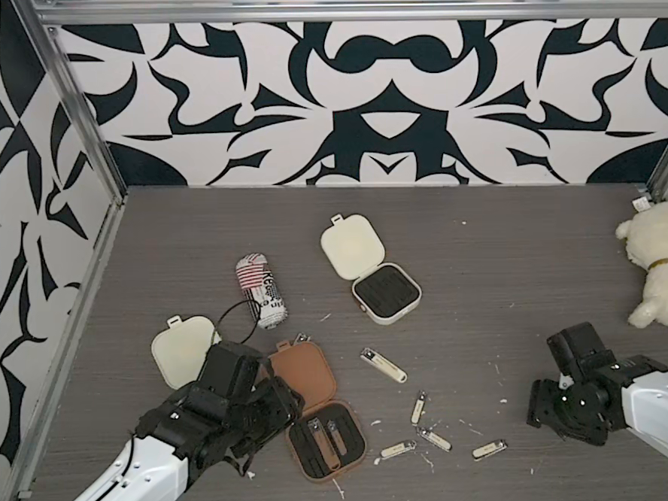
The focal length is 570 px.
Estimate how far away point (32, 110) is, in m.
0.967
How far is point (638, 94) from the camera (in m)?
1.107
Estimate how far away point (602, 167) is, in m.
1.235
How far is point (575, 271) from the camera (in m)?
1.086
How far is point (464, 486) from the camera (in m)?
0.857
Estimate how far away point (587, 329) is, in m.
0.739
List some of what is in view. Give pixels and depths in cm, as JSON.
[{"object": "brown nail clipper", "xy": [314, 425], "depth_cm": 88.2}, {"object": "brown nail kit case", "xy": [326, 443], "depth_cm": 86.7}, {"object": "silver cream nail clipper", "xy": [383, 364], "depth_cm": 96.4}, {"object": "crushed flag print can", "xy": [253, 273], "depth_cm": 105.0}, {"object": "small cream clipper", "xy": [401, 447], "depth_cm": 87.8}, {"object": "small cream clipper", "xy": [488, 449], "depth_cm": 87.1}]
